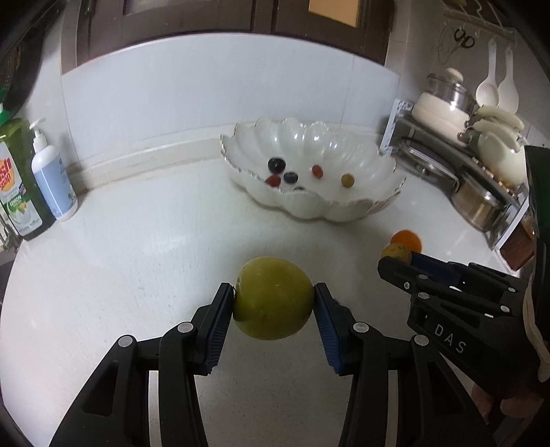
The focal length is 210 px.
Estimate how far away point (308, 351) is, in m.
0.16
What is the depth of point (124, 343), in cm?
6.0
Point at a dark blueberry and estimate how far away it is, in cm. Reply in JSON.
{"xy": [275, 165], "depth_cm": 32.6}
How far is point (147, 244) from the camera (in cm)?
22.6
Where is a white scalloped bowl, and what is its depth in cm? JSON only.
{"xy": [340, 152], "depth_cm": 37.9}
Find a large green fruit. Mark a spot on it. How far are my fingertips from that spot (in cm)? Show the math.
Where the fingertips would meet: pixel (272, 288), depth ≈ 13.1 cm
Large green fruit: pixel (274, 297), depth ≈ 9.7 cm
Forward = object depth − fingertip depth = 9.7 − 13.1 = -3.4 cm
Right of the fingertips ≈ 0.1 cm
Down from the fingertips ≈ -0.5 cm
Distance = √(forward² + right² + down²) = √((-3.4)² + 0.1² + (-0.5)²) = 3.4 cm
